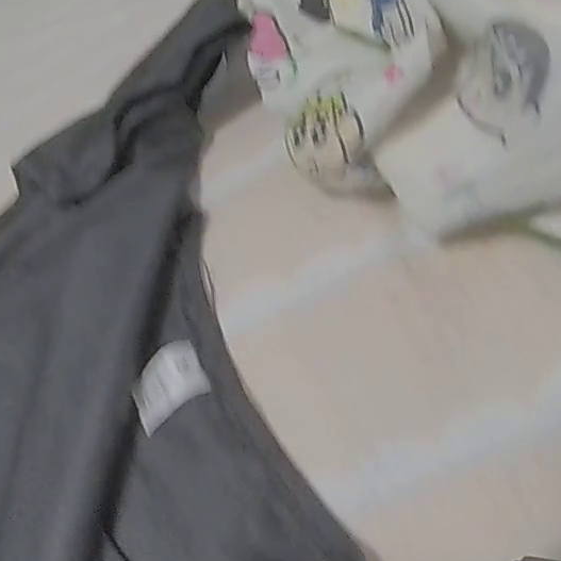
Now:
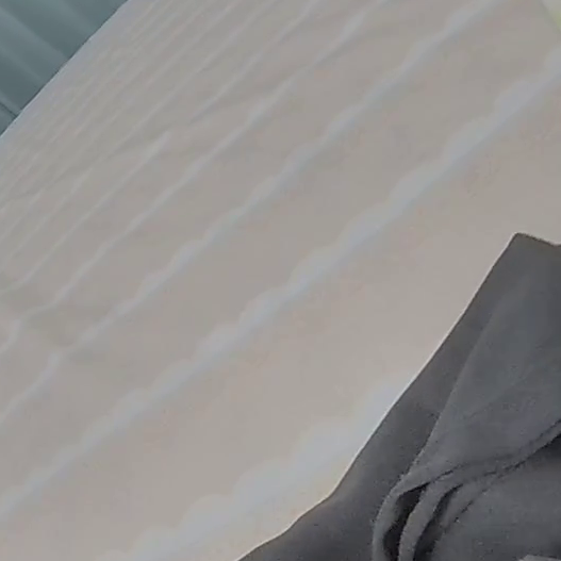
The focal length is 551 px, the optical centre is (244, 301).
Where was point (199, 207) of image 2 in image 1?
[53, 75]
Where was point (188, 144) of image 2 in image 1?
[67, 36]
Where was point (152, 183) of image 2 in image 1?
[36, 58]
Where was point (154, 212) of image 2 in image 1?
[29, 76]
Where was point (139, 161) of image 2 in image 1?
[36, 43]
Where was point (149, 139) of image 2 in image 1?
[48, 29]
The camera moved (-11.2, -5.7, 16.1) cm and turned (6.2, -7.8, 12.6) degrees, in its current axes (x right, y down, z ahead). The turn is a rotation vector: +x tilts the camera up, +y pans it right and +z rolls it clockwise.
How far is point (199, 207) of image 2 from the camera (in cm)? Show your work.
In image 1: (53, 75)
Lens distortion: too large to triangulate
Depth ~ 33.2 cm
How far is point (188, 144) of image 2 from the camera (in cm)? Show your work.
In image 1: (67, 36)
Lens distortion: too large to triangulate
Depth ~ 39.2 cm
